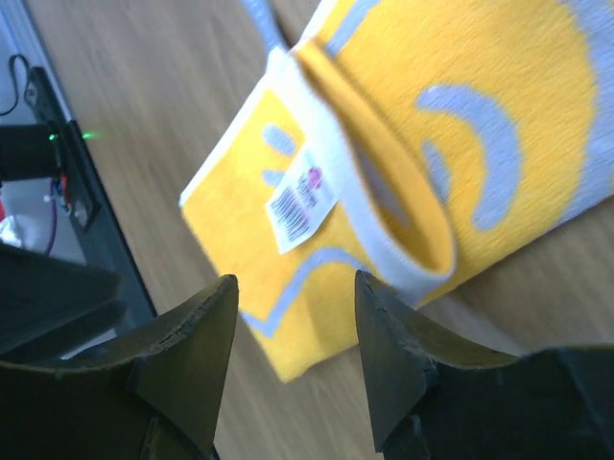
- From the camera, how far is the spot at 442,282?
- Somewhere near 13.5 cm.
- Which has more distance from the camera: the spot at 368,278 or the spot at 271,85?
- Probably the spot at 271,85.
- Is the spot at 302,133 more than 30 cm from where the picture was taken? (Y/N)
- N
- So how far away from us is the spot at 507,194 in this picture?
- Estimated at 11.8 cm.
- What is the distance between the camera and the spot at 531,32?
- Approximately 10.5 cm.
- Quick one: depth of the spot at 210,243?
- That's 22.1 cm.
